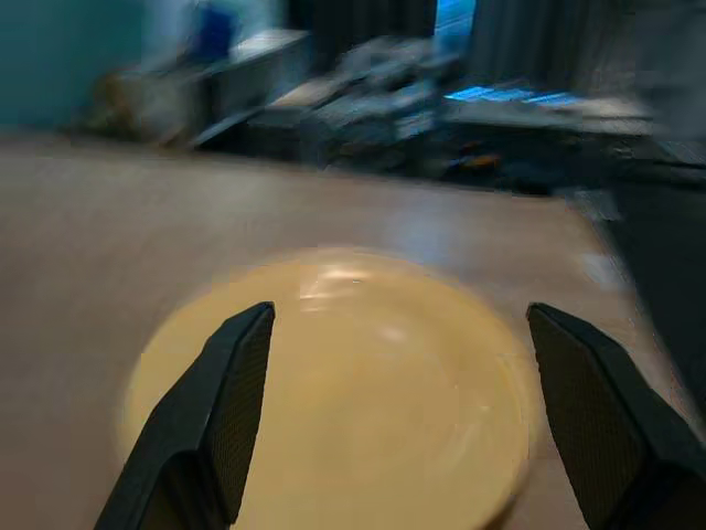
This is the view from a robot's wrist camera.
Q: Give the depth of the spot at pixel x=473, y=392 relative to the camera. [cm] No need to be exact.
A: 23 cm
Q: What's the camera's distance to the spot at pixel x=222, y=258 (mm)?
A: 373 mm
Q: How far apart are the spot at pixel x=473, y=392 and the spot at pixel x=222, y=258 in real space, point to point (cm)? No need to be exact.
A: 23 cm
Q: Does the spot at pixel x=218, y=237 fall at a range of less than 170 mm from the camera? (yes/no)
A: no
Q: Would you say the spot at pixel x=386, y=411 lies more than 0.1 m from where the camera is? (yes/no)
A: yes
